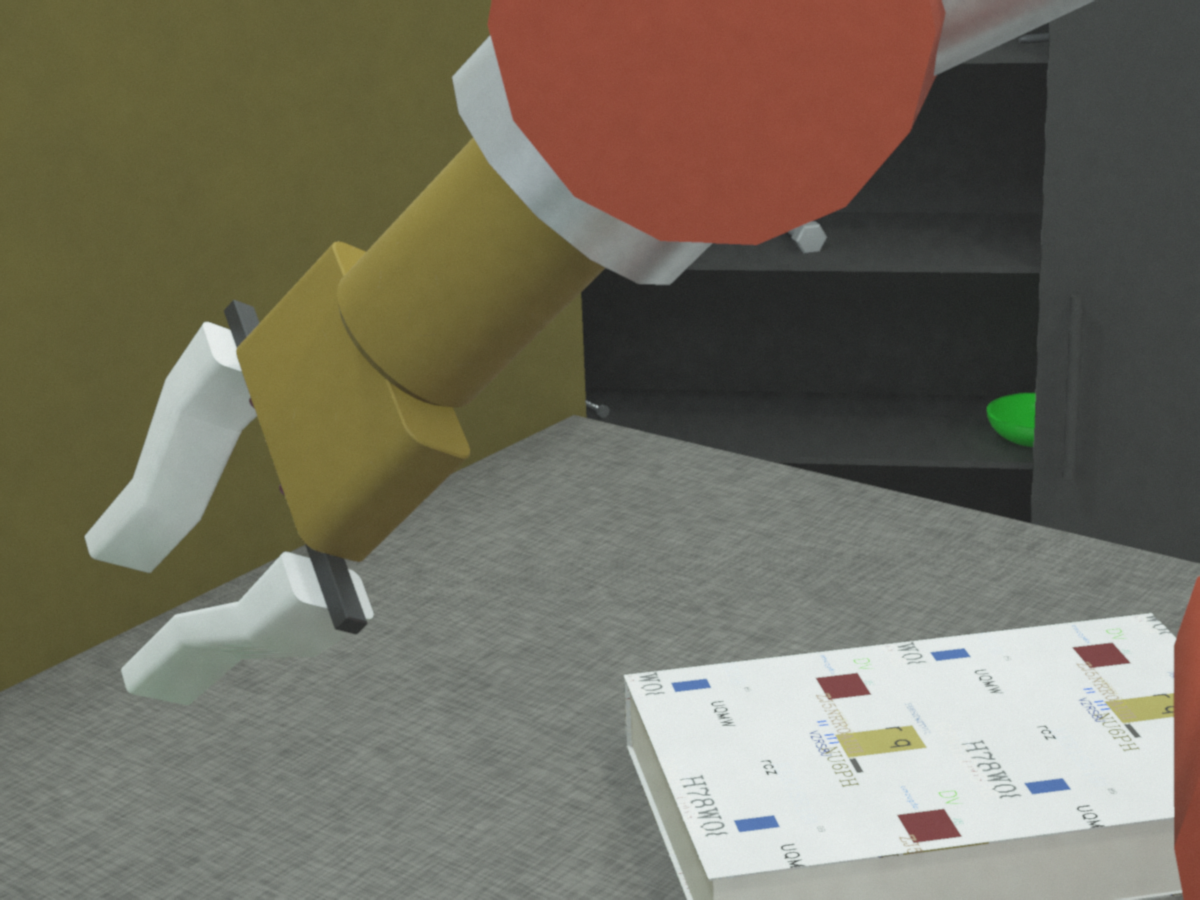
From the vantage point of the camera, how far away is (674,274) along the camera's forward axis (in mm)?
575

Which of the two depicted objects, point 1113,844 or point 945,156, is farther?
point 945,156

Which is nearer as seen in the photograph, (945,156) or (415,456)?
(415,456)

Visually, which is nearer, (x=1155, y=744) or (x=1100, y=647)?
(x=1155, y=744)

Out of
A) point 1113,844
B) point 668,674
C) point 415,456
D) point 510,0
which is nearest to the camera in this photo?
point 510,0

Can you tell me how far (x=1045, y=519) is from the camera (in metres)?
1.896

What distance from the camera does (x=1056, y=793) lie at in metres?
0.815

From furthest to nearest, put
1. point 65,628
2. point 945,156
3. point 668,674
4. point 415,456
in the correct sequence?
point 945,156 > point 65,628 > point 668,674 > point 415,456

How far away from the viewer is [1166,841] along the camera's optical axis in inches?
31.56

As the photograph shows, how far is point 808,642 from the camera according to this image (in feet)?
3.334

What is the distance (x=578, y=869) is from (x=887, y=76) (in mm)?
432

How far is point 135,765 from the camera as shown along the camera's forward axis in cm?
93.2

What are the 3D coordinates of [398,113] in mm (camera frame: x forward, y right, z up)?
(1137, -106, 176)

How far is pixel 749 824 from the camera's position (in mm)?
803

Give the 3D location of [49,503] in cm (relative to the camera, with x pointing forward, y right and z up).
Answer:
(100.2, -25.4, -2.5)

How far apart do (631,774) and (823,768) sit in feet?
0.334

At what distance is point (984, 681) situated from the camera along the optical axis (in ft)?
2.954

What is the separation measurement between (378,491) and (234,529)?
525 millimetres

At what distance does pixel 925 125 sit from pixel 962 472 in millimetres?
342

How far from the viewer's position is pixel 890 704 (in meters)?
0.885

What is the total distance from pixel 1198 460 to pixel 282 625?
4.561 ft

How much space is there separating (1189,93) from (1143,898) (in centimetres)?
107.4

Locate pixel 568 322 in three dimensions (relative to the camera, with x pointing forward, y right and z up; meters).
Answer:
(1.289, -0.019, 0.076)
